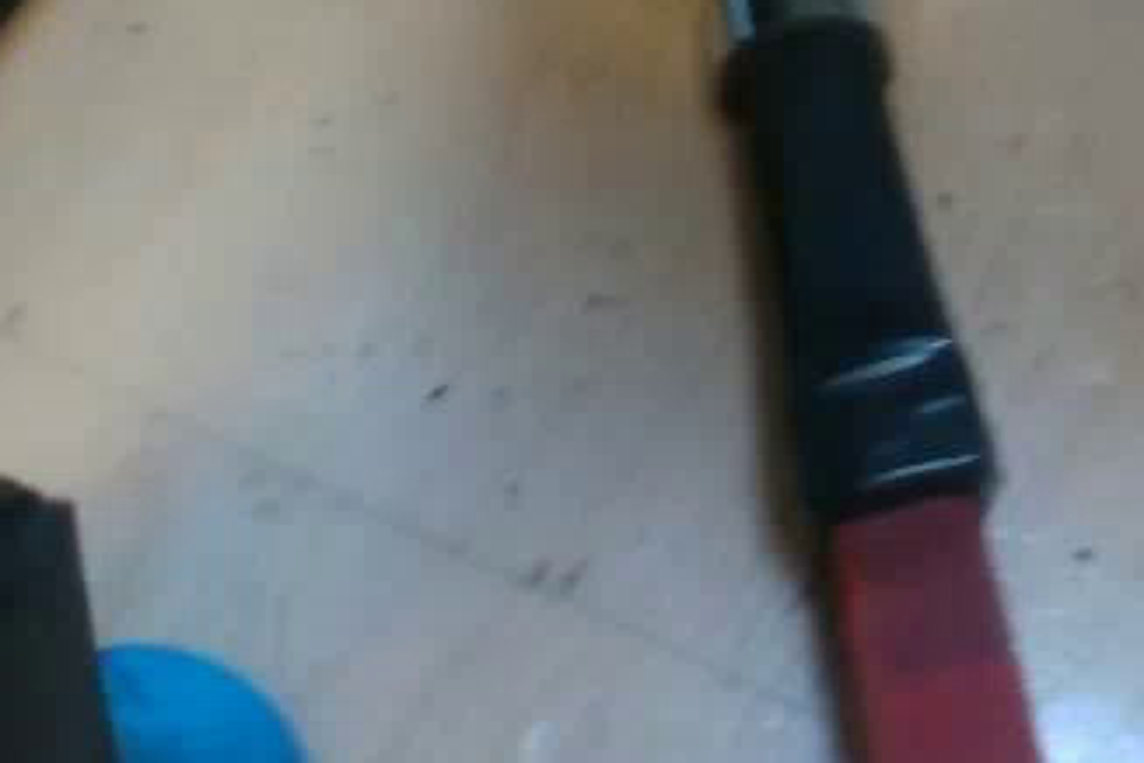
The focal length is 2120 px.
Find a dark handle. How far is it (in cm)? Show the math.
Position in the image: (890, 428)
Opposite edges: (774, 282), (924, 251)
Span in pixels = √((924 − 774)² + (282 − 251)²) = 153 px
Real span ≈ 2.1 cm
Distance from the camera = focal length × real span ÷ span in pixels = 2120 × 2.1 ÷ 153 = 29.1 cm
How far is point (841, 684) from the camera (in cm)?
28.3
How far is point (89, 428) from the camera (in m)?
0.301
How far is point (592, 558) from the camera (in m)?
0.291
